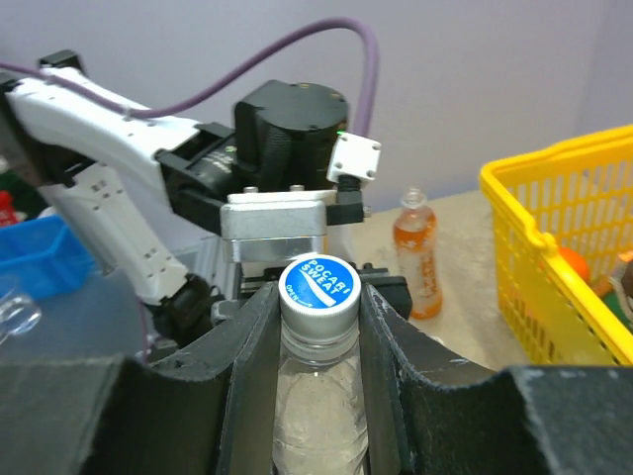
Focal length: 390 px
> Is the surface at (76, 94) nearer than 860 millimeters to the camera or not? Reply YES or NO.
YES.
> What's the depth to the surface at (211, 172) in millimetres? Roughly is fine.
281
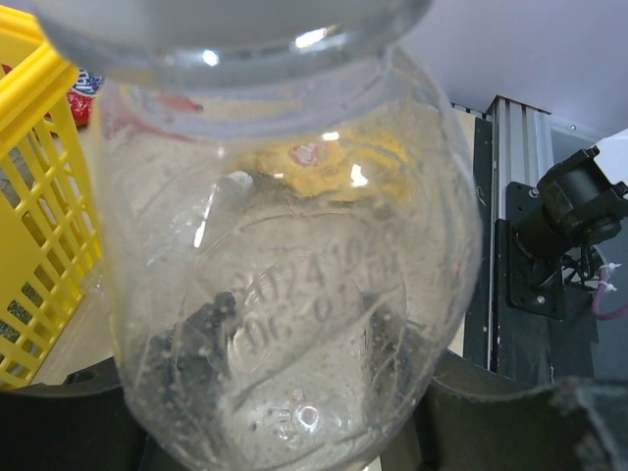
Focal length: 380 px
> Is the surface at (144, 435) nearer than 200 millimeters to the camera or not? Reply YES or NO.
YES.
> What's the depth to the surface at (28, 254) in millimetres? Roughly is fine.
266
